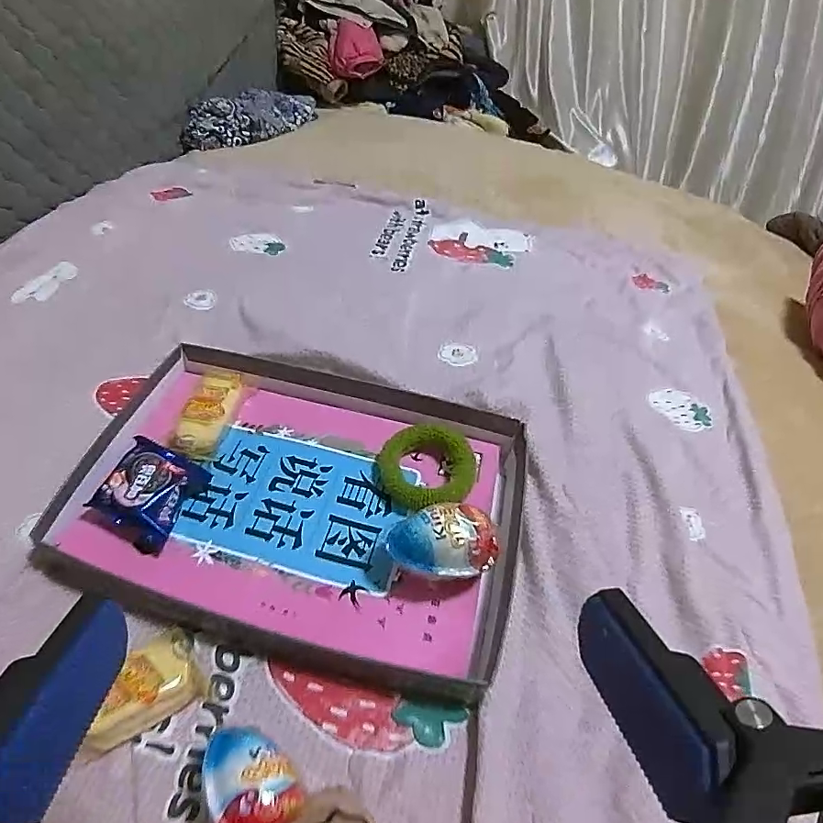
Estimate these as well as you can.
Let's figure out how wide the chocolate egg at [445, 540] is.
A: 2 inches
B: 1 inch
A
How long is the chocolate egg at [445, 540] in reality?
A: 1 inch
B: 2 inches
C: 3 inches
C
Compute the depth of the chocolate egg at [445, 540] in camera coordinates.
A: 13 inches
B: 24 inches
A
